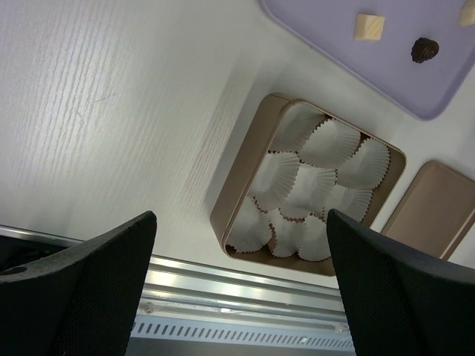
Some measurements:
If the screen darkens row by row starting at the bottom, which of the vacant paper cup located at 332,144 or the cream cube located at 369,25 goes dark first?
A: the cream cube
B: the vacant paper cup
Answer: B: the vacant paper cup
If a printer prints this photo starting from its top edge, which of the vacant paper cup located at 332,144 or the cream cube located at 369,25 gets printed first?
A: the vacant paper cup
B: the cream cube
Answer: B: the cream cube
